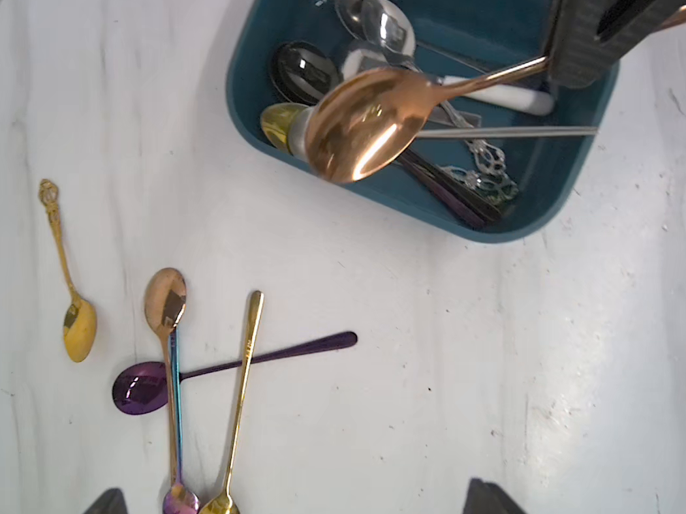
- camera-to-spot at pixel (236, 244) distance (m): 0.361
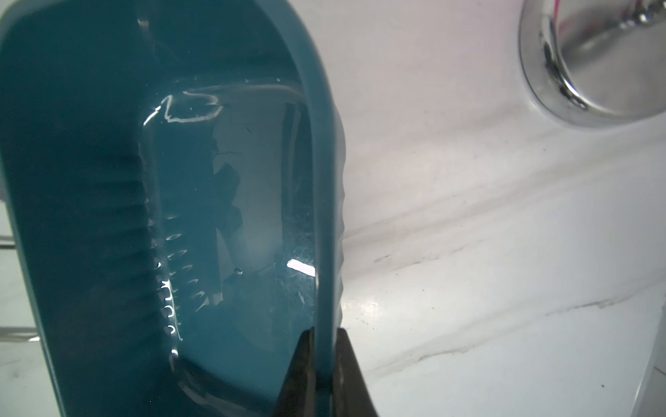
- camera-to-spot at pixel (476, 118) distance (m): 0.208
